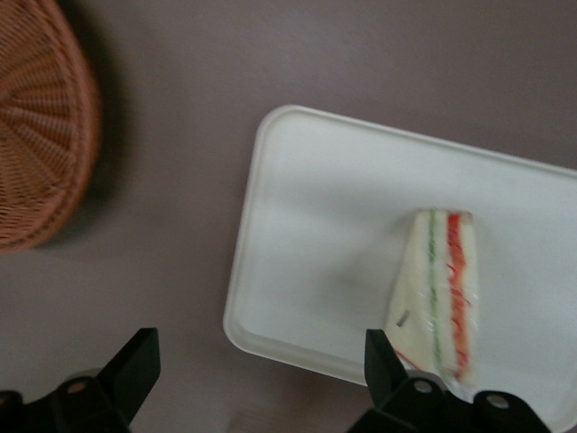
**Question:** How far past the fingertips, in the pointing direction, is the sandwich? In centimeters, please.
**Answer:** 11.5

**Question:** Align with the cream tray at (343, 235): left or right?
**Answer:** right

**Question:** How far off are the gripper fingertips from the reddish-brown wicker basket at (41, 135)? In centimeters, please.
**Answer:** 33.0

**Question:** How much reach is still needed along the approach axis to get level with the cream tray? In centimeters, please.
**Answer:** 18.3

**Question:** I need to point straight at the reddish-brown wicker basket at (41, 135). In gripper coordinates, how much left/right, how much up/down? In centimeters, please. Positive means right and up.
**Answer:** (-23.6, +10.5)

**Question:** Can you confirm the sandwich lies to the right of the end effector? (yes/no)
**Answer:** yes

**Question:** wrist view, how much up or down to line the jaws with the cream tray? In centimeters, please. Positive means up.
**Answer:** +0.8

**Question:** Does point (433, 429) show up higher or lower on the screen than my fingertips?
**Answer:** lower

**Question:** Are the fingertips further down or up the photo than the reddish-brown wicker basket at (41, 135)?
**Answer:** down

